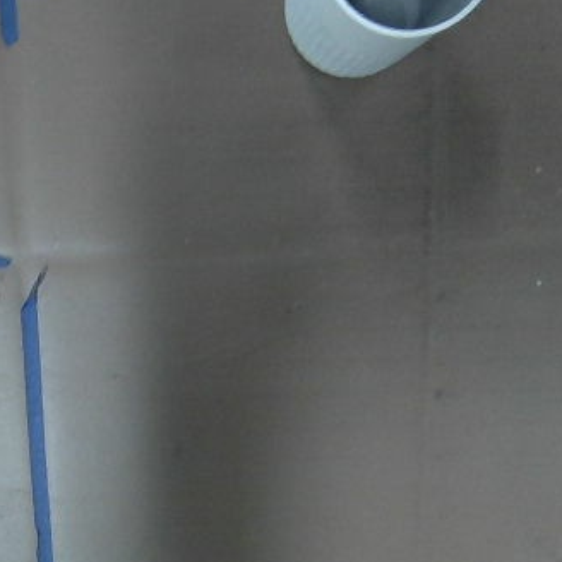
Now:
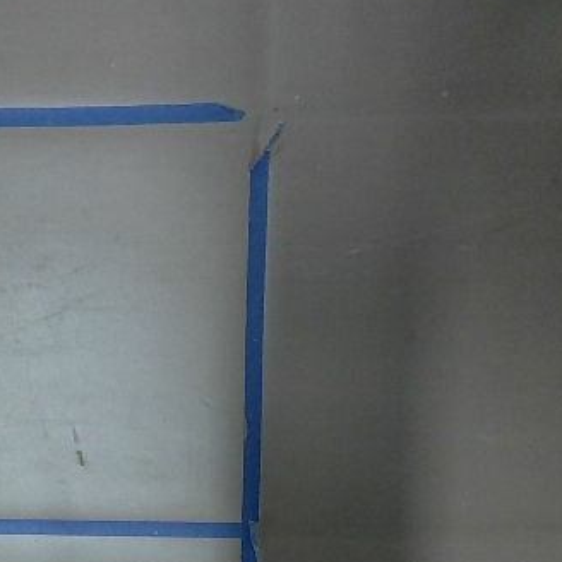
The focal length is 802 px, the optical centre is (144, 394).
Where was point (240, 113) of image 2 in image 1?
[7, 260]
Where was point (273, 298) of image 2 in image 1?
[51, 421]
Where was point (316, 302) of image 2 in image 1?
[89, 422]
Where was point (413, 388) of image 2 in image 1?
[183, 495]
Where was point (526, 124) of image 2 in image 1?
[260, 264]
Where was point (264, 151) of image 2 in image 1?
[31, 292]
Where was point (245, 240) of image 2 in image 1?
[22, 370]
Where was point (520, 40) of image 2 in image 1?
[247, 193]
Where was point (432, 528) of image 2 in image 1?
out of view
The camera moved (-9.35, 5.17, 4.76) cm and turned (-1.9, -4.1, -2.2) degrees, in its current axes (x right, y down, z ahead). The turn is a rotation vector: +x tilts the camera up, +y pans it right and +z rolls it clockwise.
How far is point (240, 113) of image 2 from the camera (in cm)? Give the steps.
Same point in image 1: (7, 260)
Lens distortion: small
With the camera's turn undone = (7, 260) rotated by (1.9, 4.1, 2.2) degrees = (70, 230)
Shift in x = 70 − 240 = -170 px
Pixels from centre = 70 − 144 = -74 px
Depth = (focal length × move right − pixels from centre × move ahead) / shift = (802 × (-9.35) − (-74) × 4.76) / (-170) = (-7498.7 − (-352.24)) / (-170) = -7146.46 / (-170) = 42.0 cm
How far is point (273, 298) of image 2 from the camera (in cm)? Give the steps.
Same point in image 1: (51, 421)
Lens distortion: small
With the camera's turn undone = (51, 421) rotated by (1.9, 4.1, 2.2) degrees = (108, 392)
Shift in x = 108 − 273 = -165 px
Pixels from centre = 108 − 144 = -36 px
Depth = (focal length × move right − pixels from centre × move ahead) / shift = (802 × (-9.35) − (-36) × 4.76) / (-165) = (-7498.7 − (-171.36)) / (-165) = -7327.34 / (-165) = 44.4 cm
